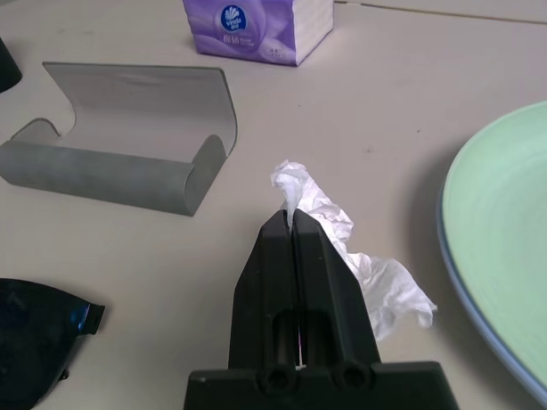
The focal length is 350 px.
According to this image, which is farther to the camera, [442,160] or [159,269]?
[442,160]

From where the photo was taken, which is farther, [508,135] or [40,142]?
[40,142]

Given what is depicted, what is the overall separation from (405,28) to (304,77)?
0.143 meters

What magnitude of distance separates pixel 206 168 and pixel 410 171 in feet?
0.422

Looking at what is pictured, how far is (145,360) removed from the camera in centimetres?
15.4

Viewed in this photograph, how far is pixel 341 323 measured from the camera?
7.9 cm

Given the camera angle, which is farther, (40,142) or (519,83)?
(519,83)

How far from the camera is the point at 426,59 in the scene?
1.054ft

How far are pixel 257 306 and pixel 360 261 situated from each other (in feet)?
0.219

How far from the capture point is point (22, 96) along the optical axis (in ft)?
1.137

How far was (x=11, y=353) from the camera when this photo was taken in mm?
147

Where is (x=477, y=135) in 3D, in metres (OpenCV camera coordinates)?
(0.114, -0.038, 0.196)

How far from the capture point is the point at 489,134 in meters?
0.199

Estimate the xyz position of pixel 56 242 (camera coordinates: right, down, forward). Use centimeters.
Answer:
(-13.2, 2.3, 20.7)

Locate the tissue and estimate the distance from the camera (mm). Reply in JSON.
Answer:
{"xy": [389, 290], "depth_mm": 130}

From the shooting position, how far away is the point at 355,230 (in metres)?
0.196

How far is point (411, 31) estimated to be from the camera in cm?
36.4

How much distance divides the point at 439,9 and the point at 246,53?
0.232 m
